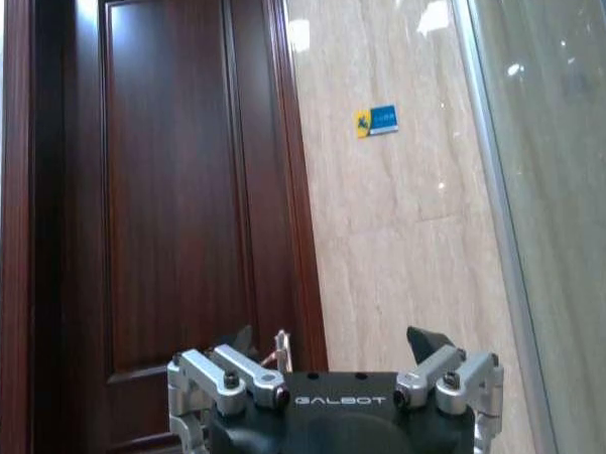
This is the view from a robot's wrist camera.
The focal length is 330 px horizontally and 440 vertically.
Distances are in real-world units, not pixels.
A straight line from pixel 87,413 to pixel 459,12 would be 1.407 meters long.
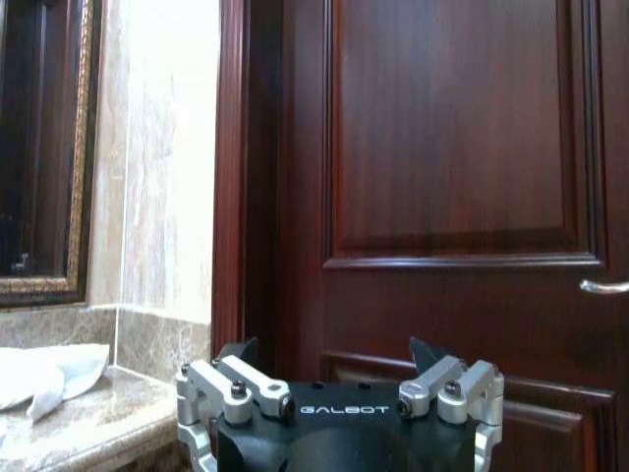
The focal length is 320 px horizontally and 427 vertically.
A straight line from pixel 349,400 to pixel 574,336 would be 0.464 meters long.
